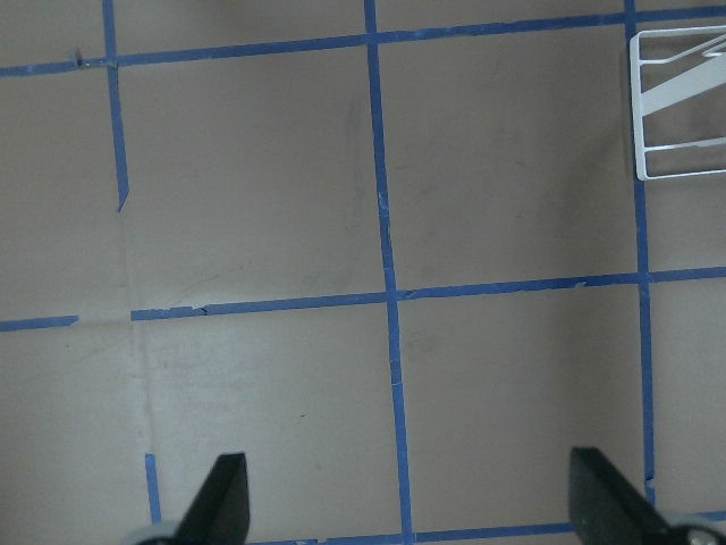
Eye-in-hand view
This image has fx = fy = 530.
Can you tell how far the spot at pixel (354, 279) is from the camera?
49.8 centimeters

How far does the spot at pixel (13, 509) lie from the point of view of this shot?
51.9 centimeters

The spot at pixel (373, 355) — depth?
50.3 centimeters

Say the depth of the spot at pixel (655, 196).
48.8 centimeters

From the viewpoint of this shot, is the spot at pixel (305, 124) under 30 centimeters away?
no

Camera distance of the spot at pixel (322, 416)?
50.8 centimeters

how about the spot at pixel (381, 207), is it farther than 62 centimeters from the camera
no

